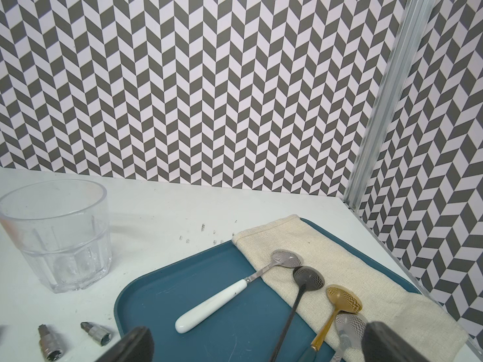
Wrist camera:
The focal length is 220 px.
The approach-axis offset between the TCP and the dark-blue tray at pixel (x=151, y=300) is 10 centimeters.
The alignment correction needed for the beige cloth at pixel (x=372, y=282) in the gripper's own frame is 17 centimeters to the right and 13 centimeters down.
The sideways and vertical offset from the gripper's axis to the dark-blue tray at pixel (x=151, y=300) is 10 centimeters to the left and 10 centimeters down.
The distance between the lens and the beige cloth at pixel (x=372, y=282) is 29 centimeters.
